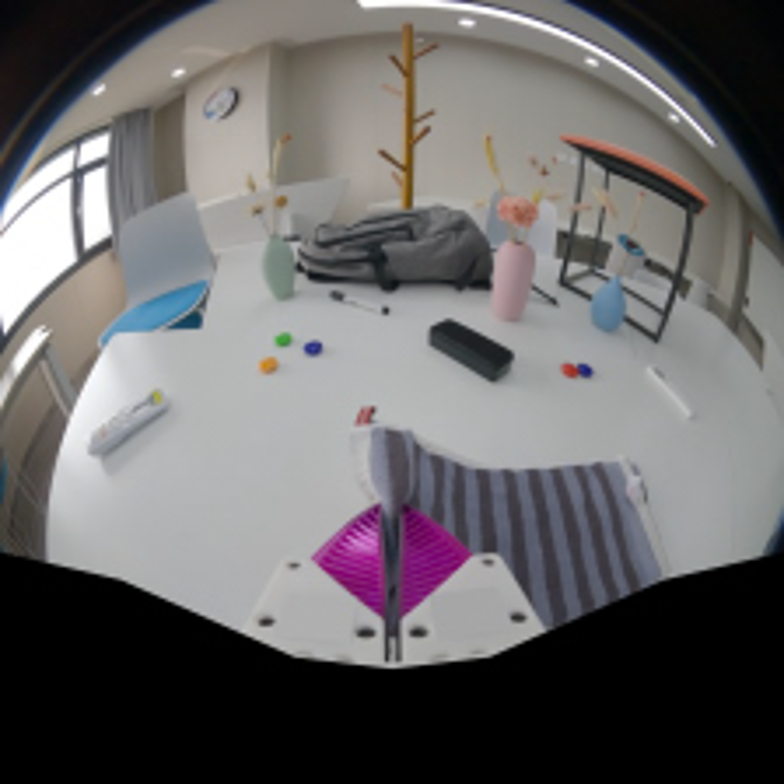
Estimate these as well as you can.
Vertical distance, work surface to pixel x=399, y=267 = 2 inches
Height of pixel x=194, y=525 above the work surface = 0 inches
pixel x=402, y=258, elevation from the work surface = 3 inches
